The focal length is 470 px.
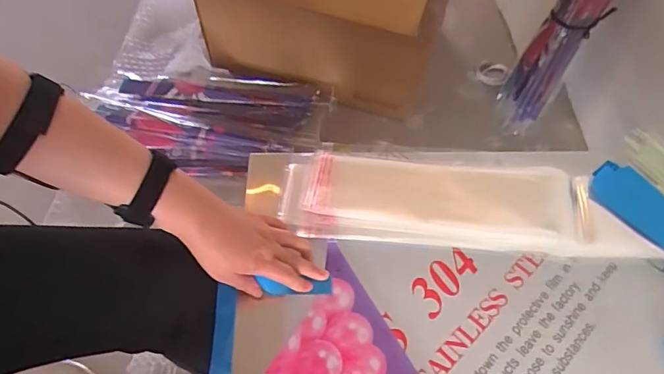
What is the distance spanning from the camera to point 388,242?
56.9 centimetres

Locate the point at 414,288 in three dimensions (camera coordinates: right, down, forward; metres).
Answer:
(0.096, 0.119, 0.547)

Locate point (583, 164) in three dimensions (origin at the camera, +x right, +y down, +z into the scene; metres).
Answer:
(0.335, -0.030, 0.625)

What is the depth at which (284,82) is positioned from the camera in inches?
48.99

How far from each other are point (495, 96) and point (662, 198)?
74.5 cm

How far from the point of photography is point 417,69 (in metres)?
1.068

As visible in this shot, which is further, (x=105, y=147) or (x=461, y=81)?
(x=461, y=81)

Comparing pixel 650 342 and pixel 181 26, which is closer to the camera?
pixel 650 342

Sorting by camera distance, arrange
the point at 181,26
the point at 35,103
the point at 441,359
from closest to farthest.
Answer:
the point at 35,103 → the point at 441,359 → the point at 181,26

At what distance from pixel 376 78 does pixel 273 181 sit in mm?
585

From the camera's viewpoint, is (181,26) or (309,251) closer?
(309,251)

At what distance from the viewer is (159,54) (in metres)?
1.302

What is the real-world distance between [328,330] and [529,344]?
0.726 ft

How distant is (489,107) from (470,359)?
0.919 meters

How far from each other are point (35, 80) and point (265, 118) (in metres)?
0.817

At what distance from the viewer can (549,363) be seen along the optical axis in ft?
1.651

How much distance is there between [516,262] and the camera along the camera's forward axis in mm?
559

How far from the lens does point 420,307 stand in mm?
536

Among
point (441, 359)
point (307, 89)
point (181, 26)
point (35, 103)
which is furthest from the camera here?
point (181, 26)

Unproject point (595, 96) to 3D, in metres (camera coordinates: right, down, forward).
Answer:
(0.695, -0.239, 1.237)

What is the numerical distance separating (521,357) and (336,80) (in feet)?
2.805

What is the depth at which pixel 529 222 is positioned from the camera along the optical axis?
568 millimetres

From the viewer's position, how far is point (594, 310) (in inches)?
20.98
